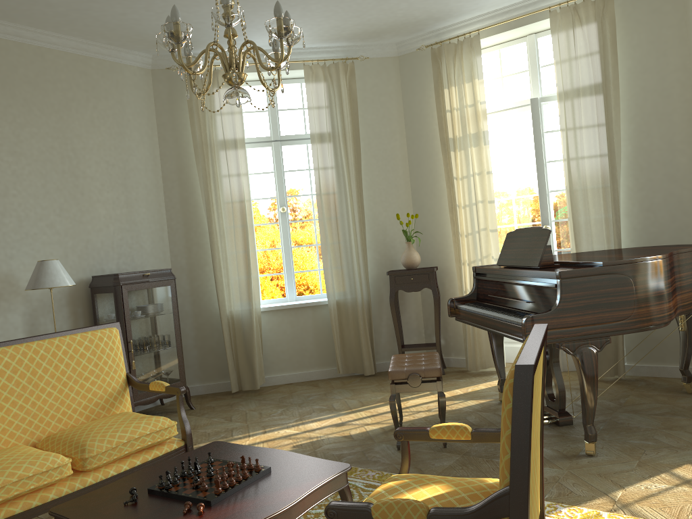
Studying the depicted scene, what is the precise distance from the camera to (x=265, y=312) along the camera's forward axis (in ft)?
21.4

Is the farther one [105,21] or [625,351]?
[625,351]

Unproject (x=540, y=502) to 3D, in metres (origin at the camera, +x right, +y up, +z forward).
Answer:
(0.68, -0.85, 2.10)

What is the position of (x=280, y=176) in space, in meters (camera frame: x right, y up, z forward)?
(-0.74, 0.95, 6.82)

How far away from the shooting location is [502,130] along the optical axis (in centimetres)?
638

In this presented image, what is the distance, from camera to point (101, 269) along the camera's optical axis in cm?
574

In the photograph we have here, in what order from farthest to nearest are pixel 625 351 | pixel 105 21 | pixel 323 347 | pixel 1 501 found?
pixel 323 347
pixel 625 351
pixel 105 21
pixel 1 501

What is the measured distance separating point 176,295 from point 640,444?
4090 mm

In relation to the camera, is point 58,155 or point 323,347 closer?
point 58,155

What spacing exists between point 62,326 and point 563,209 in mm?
4829

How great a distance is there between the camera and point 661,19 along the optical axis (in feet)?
16.9

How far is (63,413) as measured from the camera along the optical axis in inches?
134

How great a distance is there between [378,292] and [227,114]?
251 cm

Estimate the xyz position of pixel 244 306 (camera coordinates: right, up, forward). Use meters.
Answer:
(-1.06, -0.49, 6.24)

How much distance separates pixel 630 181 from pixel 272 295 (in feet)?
12.7

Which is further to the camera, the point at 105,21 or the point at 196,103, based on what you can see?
the point at 196,103

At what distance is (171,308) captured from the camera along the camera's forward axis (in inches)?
224

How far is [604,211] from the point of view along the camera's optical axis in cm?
541

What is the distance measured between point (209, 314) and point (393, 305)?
1972mm

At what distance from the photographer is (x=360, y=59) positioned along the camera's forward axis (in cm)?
665

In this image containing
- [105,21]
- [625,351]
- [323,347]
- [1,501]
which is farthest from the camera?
[323,347]

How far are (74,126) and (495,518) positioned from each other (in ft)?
17.6

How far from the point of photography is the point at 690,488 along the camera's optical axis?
10.2 feet
